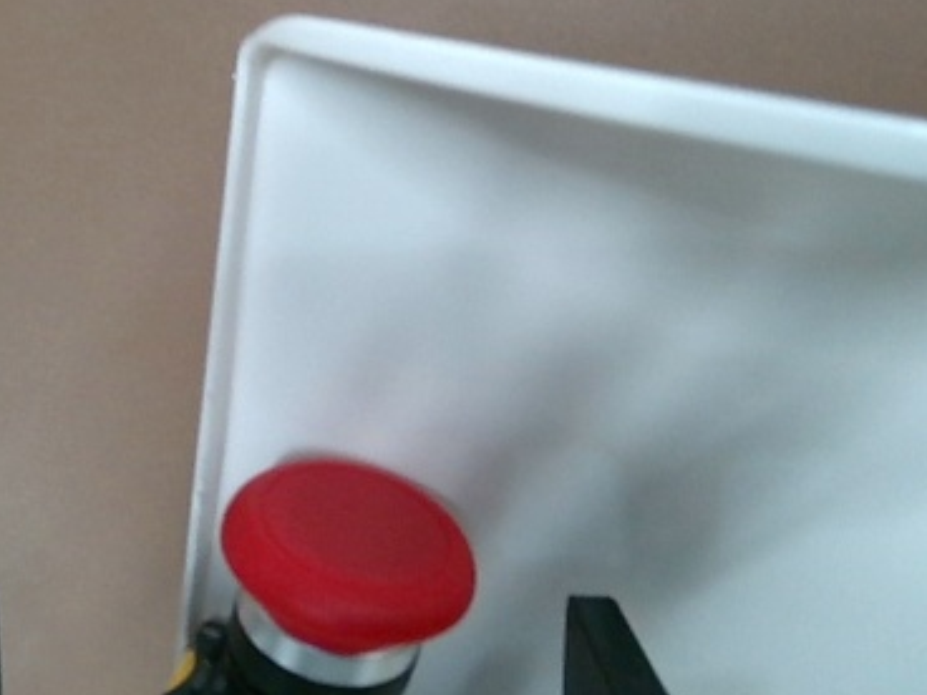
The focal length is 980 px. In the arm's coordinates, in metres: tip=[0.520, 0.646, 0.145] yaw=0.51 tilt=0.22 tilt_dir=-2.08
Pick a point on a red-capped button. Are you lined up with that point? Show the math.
Red-capped button: at (343, 550)
Going straight down, the gripper lands at: (289, 620)
Offset right in the picture: about 0.010 m
Offset up in the picture: about 0.016 m
Picture right, in the arm's axes = (cos(yaw), sin(yaw)) = (cos(0.51), sin(0.51)) = (0.873, 0.488)
Picture up, in the arm's axes = (-sin(yaw), cos(yaw)) = (-0.488, 0.873)
Move = offset right * picture right + offset up * picture up = 0.010 * (0.873, 0.488) + 0.016 * (-0.488, 0.873) = (0.001, 0.019) m
Target = tip + move = (0.520, 0.646) + (0.001, 0.019) = (0.521, 0.665) m
Length of the move = sqrt(0.001^2 + 0.019^2) = 0.019 m
Lined up (within 0.02 m)? 0.019 < 0.02, so yes
